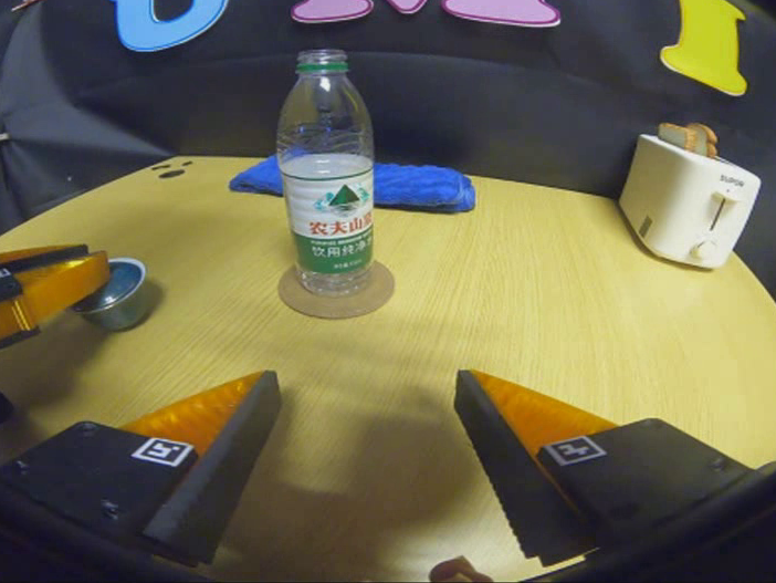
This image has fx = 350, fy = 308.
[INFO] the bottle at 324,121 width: 5.9cm
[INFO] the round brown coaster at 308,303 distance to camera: 27.6cm
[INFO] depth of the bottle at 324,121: 19.3cm
